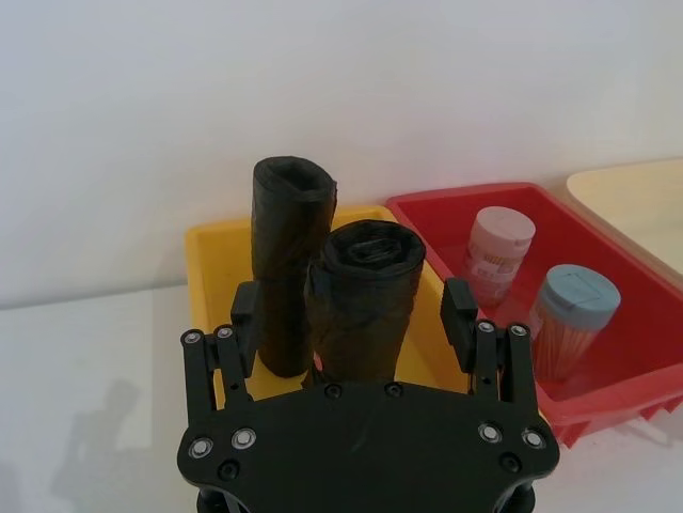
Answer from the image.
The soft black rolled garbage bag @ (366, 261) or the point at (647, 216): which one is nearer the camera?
The soft black rolled garbage bag @ (366, 261).
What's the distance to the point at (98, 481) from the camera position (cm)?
26.9 cm.
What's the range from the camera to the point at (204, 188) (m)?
0.365 m.
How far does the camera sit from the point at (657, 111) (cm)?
48.3 cm.
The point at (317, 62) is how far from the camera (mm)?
325 mm.
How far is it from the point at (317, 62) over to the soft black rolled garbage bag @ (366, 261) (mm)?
208 mm.
